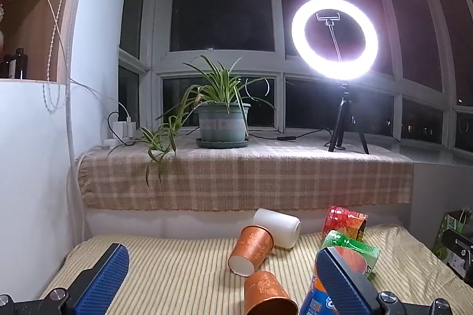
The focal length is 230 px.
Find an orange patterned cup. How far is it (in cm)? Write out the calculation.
Location: (253, 246)
Endpoints: (236, 243), (265, 258)
Size in pixels = sqrt((265 - 236)^2 + (258 - 243)^2) = 33 px
True size ≈ 5.9 cm
Depth = focal length * true size / size in pixels = 230 * 5.9 / 33 = 41.1 cm
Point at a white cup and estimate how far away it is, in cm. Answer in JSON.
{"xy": [284, 228], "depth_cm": 45.0}
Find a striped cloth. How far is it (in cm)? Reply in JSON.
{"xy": [175, 313], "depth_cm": 30.2}
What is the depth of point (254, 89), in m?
1.184
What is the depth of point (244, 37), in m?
1.068
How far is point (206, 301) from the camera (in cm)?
33.0
